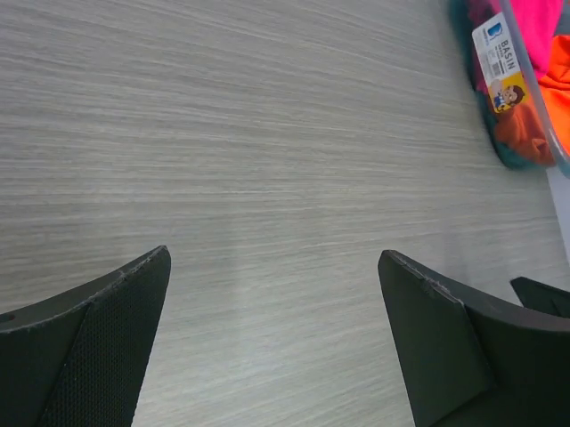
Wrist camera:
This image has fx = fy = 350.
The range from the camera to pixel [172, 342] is 10 in.
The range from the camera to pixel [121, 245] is 10 in.
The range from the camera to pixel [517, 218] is 20 in.
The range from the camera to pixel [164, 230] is 10 in.
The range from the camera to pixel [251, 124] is 12 in.
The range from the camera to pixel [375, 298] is 14 in.
